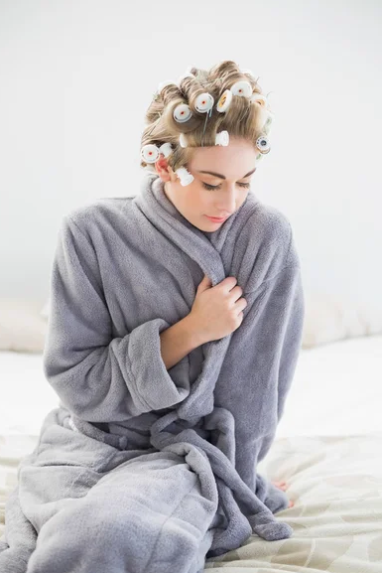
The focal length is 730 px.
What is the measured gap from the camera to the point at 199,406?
1493 mm

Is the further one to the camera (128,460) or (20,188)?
(20,188)

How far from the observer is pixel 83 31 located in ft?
9.23

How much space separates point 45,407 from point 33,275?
92cm

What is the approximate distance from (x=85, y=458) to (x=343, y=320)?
1635 millimetres

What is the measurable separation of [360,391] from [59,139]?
4.98ft

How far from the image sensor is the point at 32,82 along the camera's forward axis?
2.84 meters

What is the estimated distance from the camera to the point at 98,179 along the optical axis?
294cm

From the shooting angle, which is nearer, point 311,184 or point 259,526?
point 259,526

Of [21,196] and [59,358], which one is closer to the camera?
[59,358]

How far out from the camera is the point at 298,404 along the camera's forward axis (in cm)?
226

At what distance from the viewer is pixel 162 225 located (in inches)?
58.5

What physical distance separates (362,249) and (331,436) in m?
1.36

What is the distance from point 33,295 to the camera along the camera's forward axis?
3022 mm

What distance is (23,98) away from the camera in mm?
2856

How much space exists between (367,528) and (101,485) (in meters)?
0.55

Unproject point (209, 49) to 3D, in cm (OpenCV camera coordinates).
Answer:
(7, -93, 286)

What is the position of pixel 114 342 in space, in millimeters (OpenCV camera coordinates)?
(-157, 114, 1491)

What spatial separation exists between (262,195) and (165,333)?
165cm

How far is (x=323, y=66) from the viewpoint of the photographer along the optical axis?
2.94 metres

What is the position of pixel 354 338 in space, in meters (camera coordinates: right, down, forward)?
(0.65, 0.21, 2.90)
